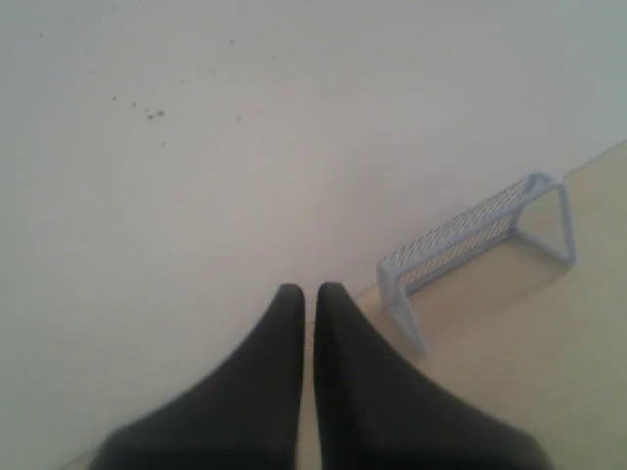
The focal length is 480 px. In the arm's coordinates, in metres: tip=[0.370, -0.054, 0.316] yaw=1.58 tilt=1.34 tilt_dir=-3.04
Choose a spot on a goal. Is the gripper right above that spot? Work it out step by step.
Goal: pixel (469, 230)
Going straight down, the gripper lands: below the image
Gap right in the image ≈ 0.072 m
Gap up in the image ≈ 0.295 m
Image right, in the arm's axes = (cos(yaw), sin(yaw)) = (cos(1.58), sin(1.58)) = (-0.009, 1.000)
Image up, in the arm's axes = (-sin(yaw), cos(yaw)) = (-1.000, -0.009)
Move = gap right * image right + gap up * image up = 0.072 * (-0.009, 1.000) + 0.295 * (-1.000, -0.009) = (-0.296, 0.069) m
Target = tip + move = (0.370, -0.054) + (-0.296, 0.069) = (0.074, 0.015) m
Length of the move = sqrt((-0.296)^2 + 0.069^2) = 0.304 m
Lined up (within 0.02 m)? 0.304 >= 0.02, so no
